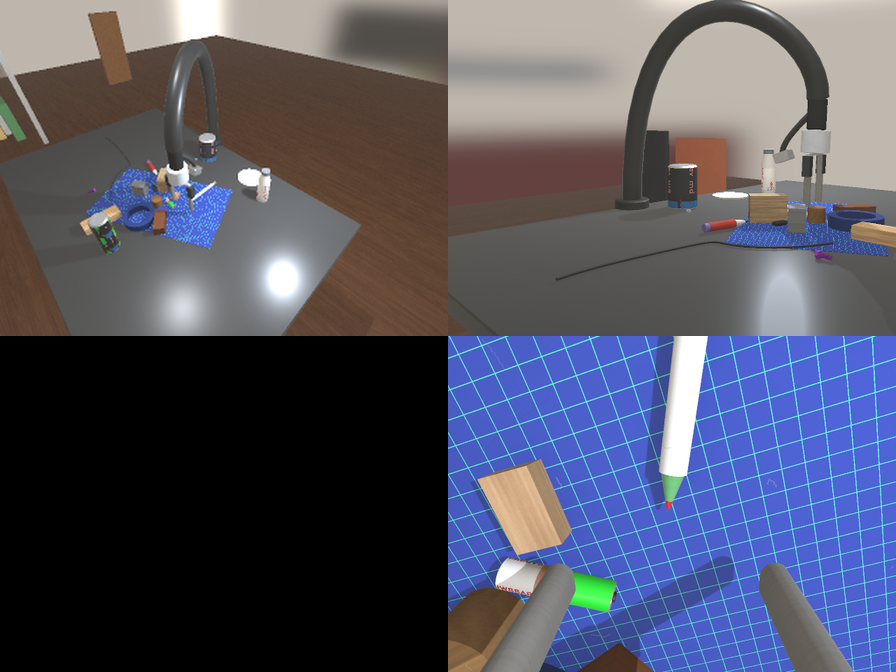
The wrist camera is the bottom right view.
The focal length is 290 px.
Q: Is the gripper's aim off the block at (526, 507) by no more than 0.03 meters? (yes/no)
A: No.
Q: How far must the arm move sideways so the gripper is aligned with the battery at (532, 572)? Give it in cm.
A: About 5.9 centimeters left, I think.
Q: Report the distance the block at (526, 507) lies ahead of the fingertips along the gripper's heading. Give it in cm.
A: Looks like 1.1 centimeters.
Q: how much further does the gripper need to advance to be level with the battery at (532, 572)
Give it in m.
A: 0.013 meters along the approach axis.
